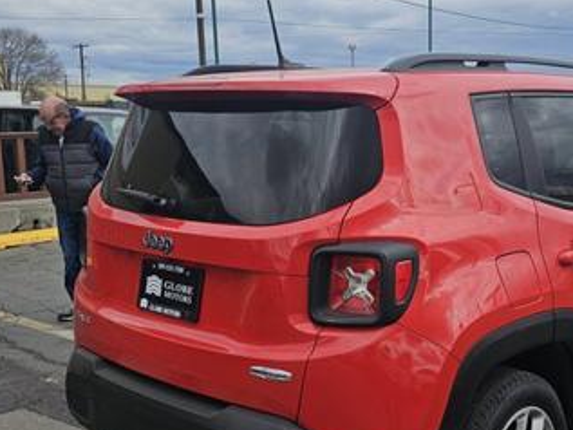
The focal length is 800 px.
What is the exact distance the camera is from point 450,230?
2476 mm

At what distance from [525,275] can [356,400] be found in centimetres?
78

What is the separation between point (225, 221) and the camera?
263 centimetres

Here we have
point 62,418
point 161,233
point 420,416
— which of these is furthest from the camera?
point 62,418

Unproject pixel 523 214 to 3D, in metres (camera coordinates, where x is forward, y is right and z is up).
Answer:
(2.74, 0.84, 0.00)

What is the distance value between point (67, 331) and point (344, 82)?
433 centimetres

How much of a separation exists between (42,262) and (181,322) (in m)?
7.12

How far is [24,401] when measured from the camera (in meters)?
4.74

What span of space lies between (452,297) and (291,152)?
690 mm

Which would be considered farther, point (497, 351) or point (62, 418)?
point (62, 418)

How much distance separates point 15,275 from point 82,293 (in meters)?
5.75

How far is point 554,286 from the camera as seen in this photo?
2.80 m

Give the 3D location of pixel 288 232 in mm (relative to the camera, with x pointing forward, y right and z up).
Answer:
(2453, 9, -52)

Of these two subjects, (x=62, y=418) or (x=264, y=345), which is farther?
(x=62, y=418)

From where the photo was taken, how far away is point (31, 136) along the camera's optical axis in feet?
38.1

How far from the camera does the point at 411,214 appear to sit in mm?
2428

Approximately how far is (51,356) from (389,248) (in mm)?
3871

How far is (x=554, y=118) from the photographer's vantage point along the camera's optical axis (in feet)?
10.3

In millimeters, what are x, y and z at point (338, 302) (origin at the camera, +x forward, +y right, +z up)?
(2390, 159, -263)

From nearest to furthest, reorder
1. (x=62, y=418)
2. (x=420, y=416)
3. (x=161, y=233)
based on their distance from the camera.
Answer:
(x=420, y=416), (x=161, y=233), (x=62, y=418)

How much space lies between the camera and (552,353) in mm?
2938

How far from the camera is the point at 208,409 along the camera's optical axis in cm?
260

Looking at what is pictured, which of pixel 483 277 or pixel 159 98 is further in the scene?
pixel 159 98
